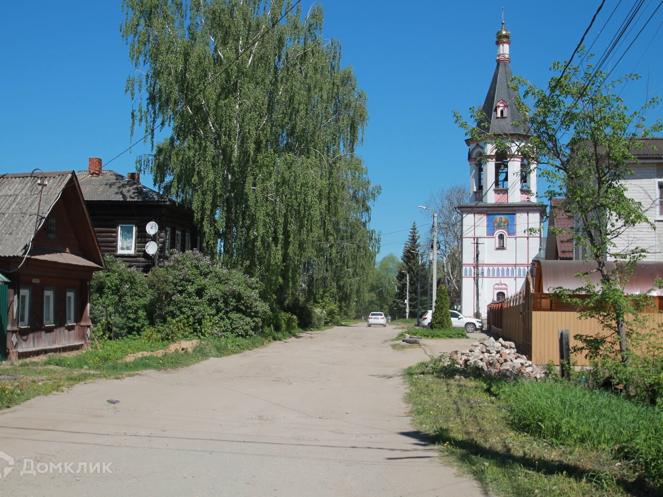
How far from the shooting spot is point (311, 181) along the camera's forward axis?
2561 centimetres

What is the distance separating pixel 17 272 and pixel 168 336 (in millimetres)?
7504

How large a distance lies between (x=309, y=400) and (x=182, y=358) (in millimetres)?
7040

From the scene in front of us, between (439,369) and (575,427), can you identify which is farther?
(439,369)

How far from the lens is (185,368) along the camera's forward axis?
1603cm

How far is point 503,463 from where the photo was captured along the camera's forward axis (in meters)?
6.89

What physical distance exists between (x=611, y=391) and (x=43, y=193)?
1579cm

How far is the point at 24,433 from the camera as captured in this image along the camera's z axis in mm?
7854

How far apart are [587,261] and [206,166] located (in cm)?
1866

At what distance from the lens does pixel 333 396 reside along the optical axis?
12.2 m

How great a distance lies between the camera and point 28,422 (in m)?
8.50

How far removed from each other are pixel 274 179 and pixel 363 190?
59.3ft

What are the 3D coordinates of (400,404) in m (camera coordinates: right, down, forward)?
(1.36, 3.07, 11.30)

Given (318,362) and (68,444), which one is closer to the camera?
(68,444)

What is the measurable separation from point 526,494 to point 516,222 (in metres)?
44.8

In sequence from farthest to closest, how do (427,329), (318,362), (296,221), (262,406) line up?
1. (427,329)
2. (296,221)
3. (318,362)
4. (262,406)

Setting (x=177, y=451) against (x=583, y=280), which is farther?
(x=583, y=280)

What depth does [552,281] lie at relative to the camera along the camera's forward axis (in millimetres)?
17359

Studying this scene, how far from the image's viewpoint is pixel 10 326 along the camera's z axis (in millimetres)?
15896

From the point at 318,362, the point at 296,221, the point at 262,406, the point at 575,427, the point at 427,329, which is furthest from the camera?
the point at 427,329

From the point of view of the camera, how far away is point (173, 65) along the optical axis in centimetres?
2591

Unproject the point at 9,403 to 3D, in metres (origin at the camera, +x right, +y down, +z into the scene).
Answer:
(-5.39, 2.59, 9.62)

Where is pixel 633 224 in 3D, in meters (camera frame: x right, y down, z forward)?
(5.44, -0.44, 10.34)
